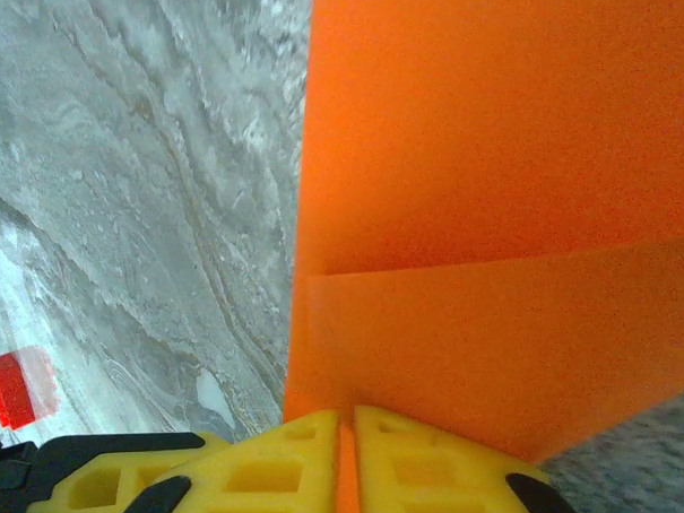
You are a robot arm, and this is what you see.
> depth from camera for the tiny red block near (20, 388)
40.1 cm
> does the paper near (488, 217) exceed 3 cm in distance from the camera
yes
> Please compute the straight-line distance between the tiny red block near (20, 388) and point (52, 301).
21.5 cm
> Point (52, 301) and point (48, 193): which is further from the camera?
point (52, 301)
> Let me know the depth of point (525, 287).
6.5 cm
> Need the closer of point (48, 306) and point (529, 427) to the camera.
point (529, 427)
